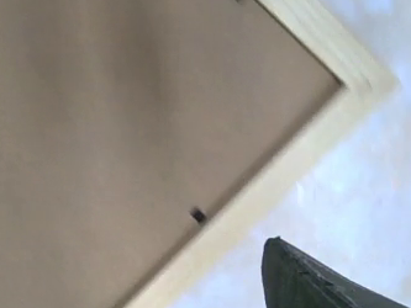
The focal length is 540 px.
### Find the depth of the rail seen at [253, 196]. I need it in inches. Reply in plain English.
The estimated depth of the rail seen at [253, 196] from the camera is 9.9 in.

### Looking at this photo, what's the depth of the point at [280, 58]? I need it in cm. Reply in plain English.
The range from the camera to the point at [280, 58] is 23.2 cm.

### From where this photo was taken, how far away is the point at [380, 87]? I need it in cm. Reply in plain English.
The point at [380, 87] appears at a camera distance of 24.2 cm.

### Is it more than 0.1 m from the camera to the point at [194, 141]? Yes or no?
Yes.

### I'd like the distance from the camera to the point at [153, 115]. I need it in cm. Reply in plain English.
In this image, the depth of the point at [153, 115] is roughly 23.3 cm.

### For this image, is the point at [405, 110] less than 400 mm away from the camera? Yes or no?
Yes.

